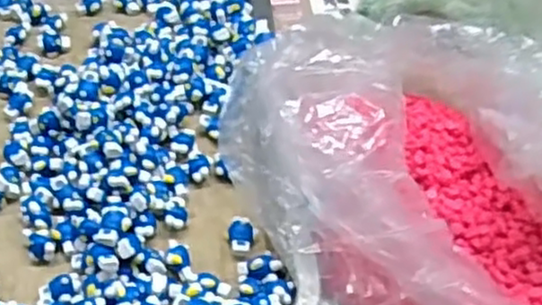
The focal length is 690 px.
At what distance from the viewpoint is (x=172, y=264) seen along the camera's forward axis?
1.133 ft

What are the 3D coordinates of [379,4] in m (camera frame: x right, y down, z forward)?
(0.069, -0.099, 0.509)

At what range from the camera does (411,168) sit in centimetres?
39.2

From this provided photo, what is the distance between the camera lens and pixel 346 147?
1.040 ft

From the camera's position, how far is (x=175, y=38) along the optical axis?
46.6 centimetres

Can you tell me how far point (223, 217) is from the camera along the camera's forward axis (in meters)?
0.38

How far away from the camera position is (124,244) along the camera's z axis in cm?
33.1

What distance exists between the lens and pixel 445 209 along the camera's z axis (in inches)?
14.75

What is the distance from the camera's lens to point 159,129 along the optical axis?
0.40 meters

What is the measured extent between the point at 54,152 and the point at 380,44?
8.03 inches

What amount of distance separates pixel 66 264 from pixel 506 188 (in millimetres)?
232

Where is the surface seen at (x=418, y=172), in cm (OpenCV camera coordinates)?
(7.5, 1.2, 39.0)

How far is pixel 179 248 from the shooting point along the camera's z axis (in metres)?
0.35

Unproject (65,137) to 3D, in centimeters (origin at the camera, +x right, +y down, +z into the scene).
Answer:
(-12.0, -0.9, 39.5)
